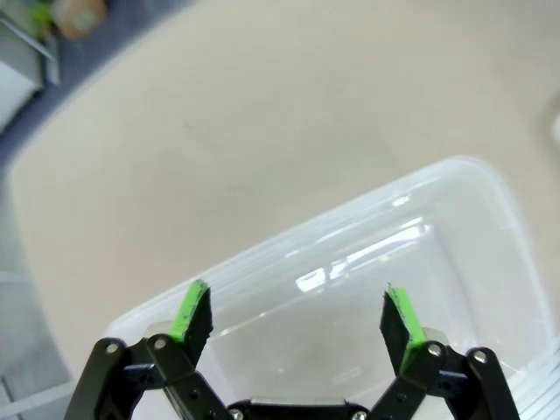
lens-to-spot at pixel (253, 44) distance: 34.1 centimetres
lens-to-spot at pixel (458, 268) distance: 27.9 centimetres
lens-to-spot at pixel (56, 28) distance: 148.0 centimetres
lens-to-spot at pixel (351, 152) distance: 30.8 centimetres
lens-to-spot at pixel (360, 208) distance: 30.1 centimetres
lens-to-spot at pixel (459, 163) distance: 29.0 centimetres
